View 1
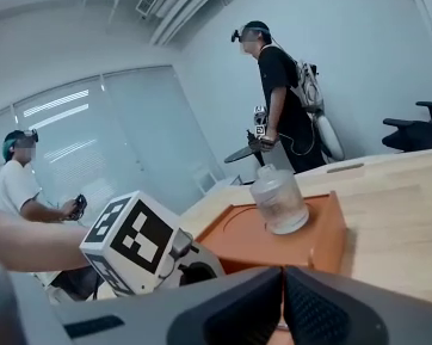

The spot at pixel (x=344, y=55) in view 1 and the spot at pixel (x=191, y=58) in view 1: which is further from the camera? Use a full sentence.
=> Ranking the spot at pixel (x=344, y=55) in view 1 and the spot at pixel (x=191, y=58) in view 1 by depth, the farther comes out as the spot at pixel (x=191, y=58) in view 1.
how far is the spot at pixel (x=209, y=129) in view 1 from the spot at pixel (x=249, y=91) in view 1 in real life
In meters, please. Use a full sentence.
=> The vector from the spot at pixel (x=249, y=91) in view 1 to the spot at pixel (x=209, y=129) in view 1 has a length of 0.90 m.
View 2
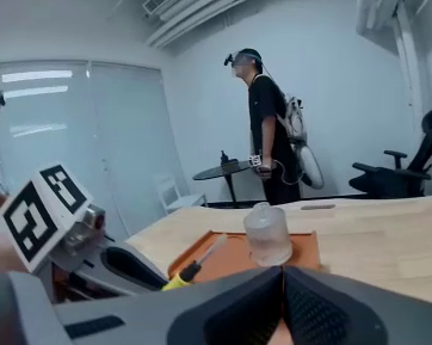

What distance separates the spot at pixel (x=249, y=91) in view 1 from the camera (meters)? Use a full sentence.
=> The camera is separated from the spot at pixel (x=249, y=91) in view 1 by 2.17 m.
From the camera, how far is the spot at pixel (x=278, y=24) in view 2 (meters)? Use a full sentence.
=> The range from the camera to the spot at pixel (x=278, y=24) in view 2 is 1.74 m.
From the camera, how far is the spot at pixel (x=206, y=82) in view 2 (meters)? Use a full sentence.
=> The distance between the camera and the spot at pixel (x=206, y=82) in view 2 comes out to 2.44 m.
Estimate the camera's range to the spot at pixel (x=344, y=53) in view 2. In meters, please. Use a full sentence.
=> Measured from the camera, the spot at pixel (x=344, y=53) in view 2 is 1.39 m away.
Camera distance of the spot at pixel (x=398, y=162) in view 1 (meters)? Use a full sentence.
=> Relative to the camera, the spot at pixel (x=398, y=162) in view 1 sits at a depth of 0.31 m.
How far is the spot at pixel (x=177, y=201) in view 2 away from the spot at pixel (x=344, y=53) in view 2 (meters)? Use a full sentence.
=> The estimated distance from the spot at pixel (x=344, y=53) in view 2 to the spot at pixel (x=177, y=201) in view 2 is 2.69 m.
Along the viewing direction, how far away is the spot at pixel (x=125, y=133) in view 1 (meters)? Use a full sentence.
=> The distance between the lens and the spot at pixel (x=125, y=133) in view 1 is 2.27 m.
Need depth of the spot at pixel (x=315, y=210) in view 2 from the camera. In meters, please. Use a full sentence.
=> The depth of the spot at pixel (x=315, y=210) in view 2 is 0.51 m.
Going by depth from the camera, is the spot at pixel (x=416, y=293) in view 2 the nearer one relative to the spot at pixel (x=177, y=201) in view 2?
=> yes
